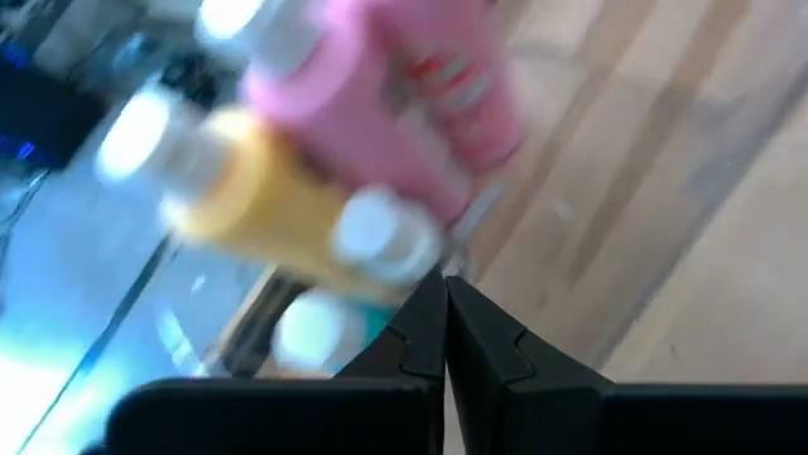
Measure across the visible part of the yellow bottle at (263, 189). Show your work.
Real span ≈ 4.4 cm
Edge pixels: (241, 255), (281, 136)
Apparent span = √((281 − 241)² + (255 − 136)²) = 126 px
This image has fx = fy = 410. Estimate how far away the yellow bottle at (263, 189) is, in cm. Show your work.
Depth = focal length × real span / apparent span = 410 × 4.4 / 126 = 14.3 cm
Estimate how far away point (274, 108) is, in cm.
13.2
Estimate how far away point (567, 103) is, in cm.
24.3
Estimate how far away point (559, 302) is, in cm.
21.3
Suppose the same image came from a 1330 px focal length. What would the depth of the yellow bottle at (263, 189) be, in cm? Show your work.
Depth = focal length × real span / apparent span = 1330 × 4.4 / 126 = 46.4 cm
